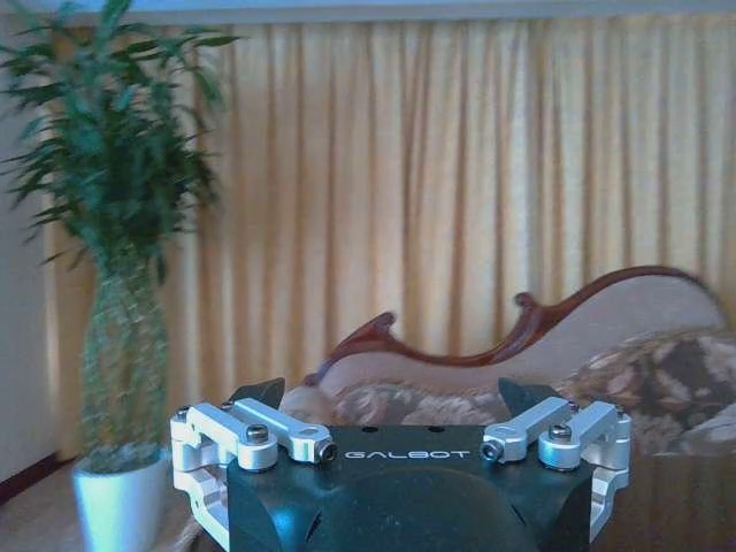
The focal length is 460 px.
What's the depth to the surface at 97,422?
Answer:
About 1.717 m.
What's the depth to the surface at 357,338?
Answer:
About 1.845 m.
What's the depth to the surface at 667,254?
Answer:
About 2.353 m.
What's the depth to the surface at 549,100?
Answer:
About 2.351 m.
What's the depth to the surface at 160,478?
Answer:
About 1.735 m.
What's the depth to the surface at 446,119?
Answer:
About 2.357 m.
